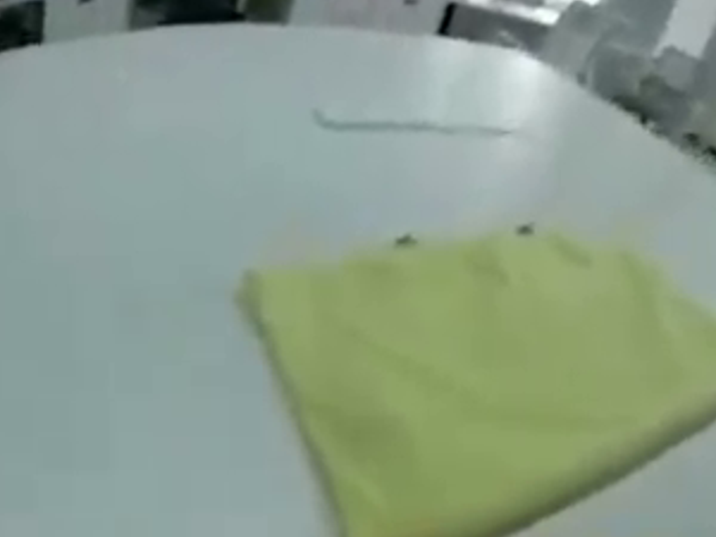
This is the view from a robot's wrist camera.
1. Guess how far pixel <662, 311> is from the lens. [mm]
roughly 365 mm
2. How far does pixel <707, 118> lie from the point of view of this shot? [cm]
roughly 425.1 cm
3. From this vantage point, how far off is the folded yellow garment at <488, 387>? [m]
roughly 0.280 m
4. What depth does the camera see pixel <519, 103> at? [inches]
roughly 32.5 in
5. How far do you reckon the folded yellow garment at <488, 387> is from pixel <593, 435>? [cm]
roughly 6.8 cm
